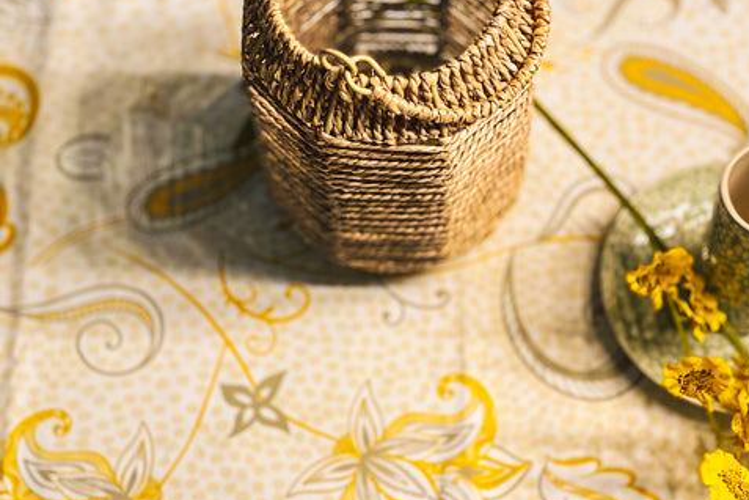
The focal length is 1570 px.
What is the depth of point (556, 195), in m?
0.998
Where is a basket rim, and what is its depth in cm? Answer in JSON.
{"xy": [478, 49], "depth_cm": 81.5}
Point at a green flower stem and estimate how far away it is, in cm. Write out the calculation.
Location: (603, 178)
Edges: (536, 99), (664, 249)
Span in the image = sqrt((664 - 536)^2 + (249 - 99)^2) = 197 px
True span ≈ 11.5 cm
Depth = focal length * true span / span in the image = 1570 * 11.5 / 197 = 91.6 cm
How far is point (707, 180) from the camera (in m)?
0.974
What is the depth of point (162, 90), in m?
1.023
